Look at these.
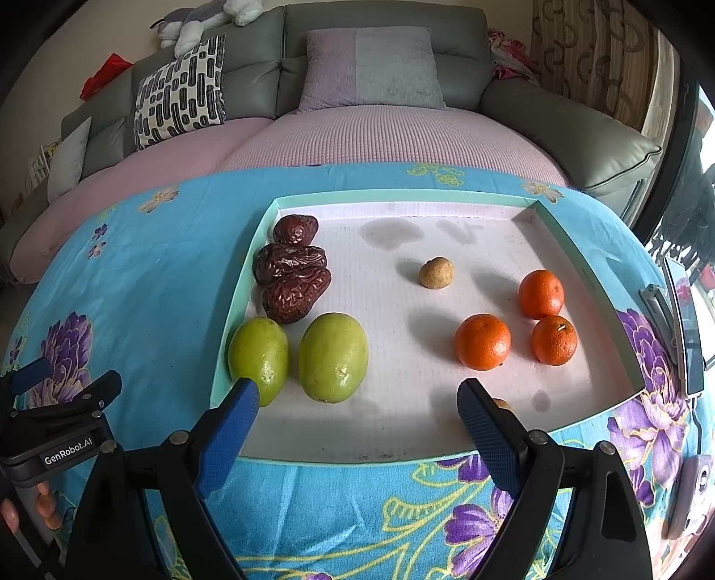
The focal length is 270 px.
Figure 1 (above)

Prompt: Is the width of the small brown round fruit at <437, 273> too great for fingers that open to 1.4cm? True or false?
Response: true

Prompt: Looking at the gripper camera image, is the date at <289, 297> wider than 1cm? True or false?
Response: true

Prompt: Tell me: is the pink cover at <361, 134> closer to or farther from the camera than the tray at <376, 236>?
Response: farther

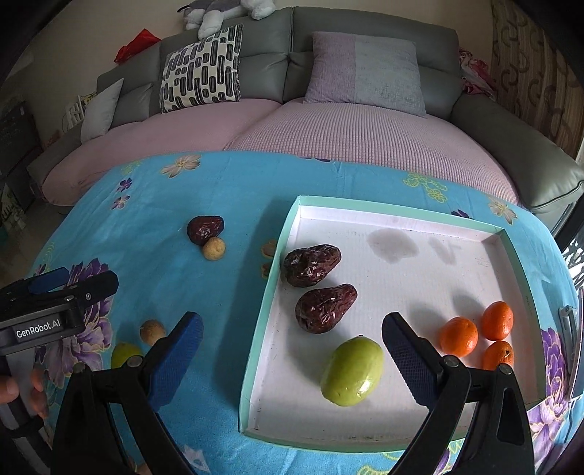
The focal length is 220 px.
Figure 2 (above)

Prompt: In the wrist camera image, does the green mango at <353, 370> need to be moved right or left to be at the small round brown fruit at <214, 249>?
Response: left

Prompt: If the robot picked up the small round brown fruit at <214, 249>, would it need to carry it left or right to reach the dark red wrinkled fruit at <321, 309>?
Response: right

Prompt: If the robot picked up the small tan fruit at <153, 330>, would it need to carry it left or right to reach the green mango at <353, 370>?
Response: right

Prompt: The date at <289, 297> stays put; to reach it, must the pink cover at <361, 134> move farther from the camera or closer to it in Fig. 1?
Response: closer

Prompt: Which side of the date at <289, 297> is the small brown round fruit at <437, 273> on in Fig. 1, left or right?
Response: right

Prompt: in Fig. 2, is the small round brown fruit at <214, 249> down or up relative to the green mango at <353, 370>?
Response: up

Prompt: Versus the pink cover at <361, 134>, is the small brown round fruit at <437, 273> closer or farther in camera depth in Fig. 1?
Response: closer

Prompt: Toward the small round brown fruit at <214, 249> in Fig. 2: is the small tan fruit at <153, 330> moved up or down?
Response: up

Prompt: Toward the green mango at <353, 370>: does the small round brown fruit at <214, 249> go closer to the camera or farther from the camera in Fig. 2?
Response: closer

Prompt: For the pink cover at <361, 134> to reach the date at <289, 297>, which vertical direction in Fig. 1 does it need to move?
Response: down

